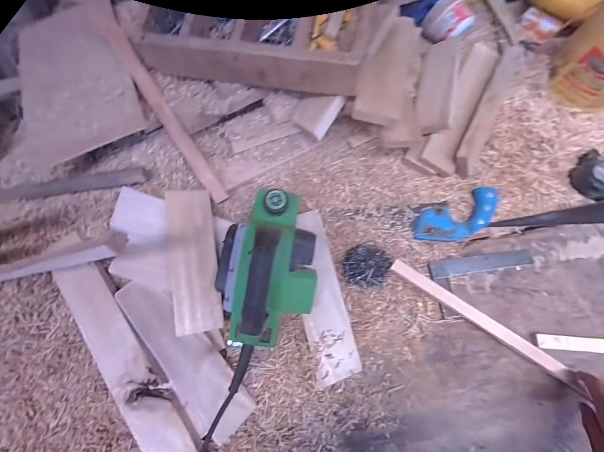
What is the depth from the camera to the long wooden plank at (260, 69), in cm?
47.7
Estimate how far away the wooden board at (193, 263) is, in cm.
49.3
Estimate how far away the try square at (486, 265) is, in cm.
53.1
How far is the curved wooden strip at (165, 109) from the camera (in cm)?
53.8
